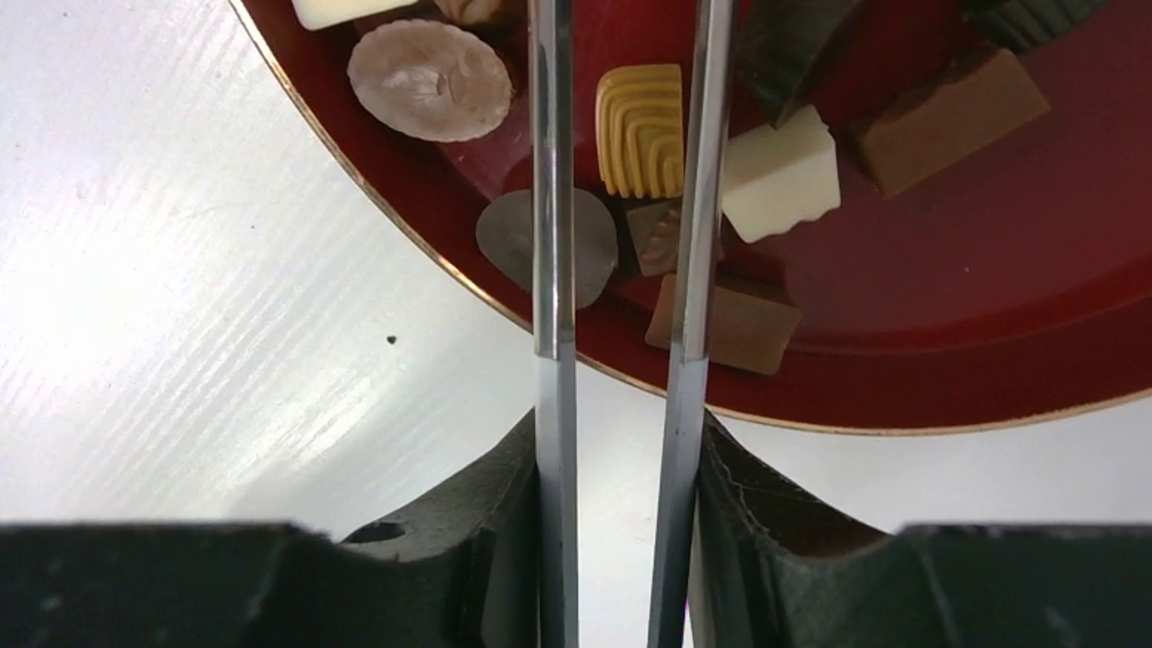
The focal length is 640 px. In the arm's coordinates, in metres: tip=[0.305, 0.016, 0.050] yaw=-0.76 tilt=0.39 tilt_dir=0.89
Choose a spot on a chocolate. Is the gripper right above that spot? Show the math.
Chocolate: at (980, 101)
Going straight down, the gripper lands at: (621, 374)
Offset right in the picture: about 0.075 m
Offset up in the picture: about 0.067 m
Picture right, in the arm's axes = (cos(yaw), sin(yaw)) = (cos(-0.76), sin(-0.76)) = (0.725, -0.689)
Picture up, in the arm's axes = (-sin(yaw), cos(yaw)) = (0.689, 0.725)
Move = offset right * picture right + offset up * picture up = 0.075 * (0.725, -0.689) + 0.067 * (0.689, 0.725) = (0.101, -0.003) m
Target = tip + move = (0.305, 0.016) + (0.101, -0.003) = (0.406, 0.013) m
Distance to move = sqrt(0.101^2 + (-0.003)^2) = 0.101 m
Lined up (within 0.02 m)? 0.101 >= 0.02, so no
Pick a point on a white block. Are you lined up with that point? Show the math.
White block: at (779, 178)
Going straight down, the gripper lands at: (621, 374)
Offset right in the picture: about 0.034 m
Offset up in the picture: about 0.051 m
Picture right, in the arm's axes = (cos(yaw), sin(yaw)) = (cos(-0.76), sin(-0.76)) = (0.725, -0.689)
Picture up, in the arm's axes = (-sin(yaw), cos(yaw)) = (0.689, 0.725)
Move = offset right * picture right + offset up * picture up = 0.034 * (0.725, -0.689) + 0.051 * (0.689, 0.725) = (0.060, 0.014) m
Target = tip + move = (0.305, 0.016) + (0.060, 0.014) = (0.365, 0.030) m
Distance to move = sqrt(0.060^2 + 0.014^2) = 0.062 m
Lined up (within 0.02 m)? 0.062 >= 0.02, so no
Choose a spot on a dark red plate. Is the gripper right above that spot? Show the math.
Dark red plate: at (1014, 294)
Going straight down, the gripper lands at: (621, 374)
Offset right in the picture: about 0.106 m
Offset up in the picture: about 0.014 m
Picture right, in the arm's axes = (cos(yaw), sin(yaw)) = (cos(-0.76), sin(-0.76)) = (0.725, -0.689)
Picture up, in the arm's axes = (-sin(yaw), cos(yaw)) = (0.689, 0.725)
Move = offset right * picture right + offset up * picture up = 0.106 * (0.725, -0.689) + 0.014 * (0.689, 0.725) = (0.086, -0.063) m
Target = tip + move = (0.305, 0.016) + (0.086, -0.063) = (0.391, -0.047) m
Distance to move = sqrt(0.086^2 + (-0.063)^2) = 0.107 m
Lined up (within 0.02 m)? 0.107 >= 0.02, so no
